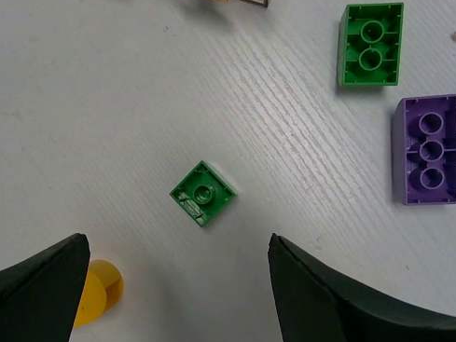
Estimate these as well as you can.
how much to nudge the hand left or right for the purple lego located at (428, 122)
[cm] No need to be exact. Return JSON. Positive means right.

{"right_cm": 15}

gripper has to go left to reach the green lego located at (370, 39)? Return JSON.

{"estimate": false}

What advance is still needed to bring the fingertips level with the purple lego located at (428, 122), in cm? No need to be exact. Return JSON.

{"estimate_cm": 9}

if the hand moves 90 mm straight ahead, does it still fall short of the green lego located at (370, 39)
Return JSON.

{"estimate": true}

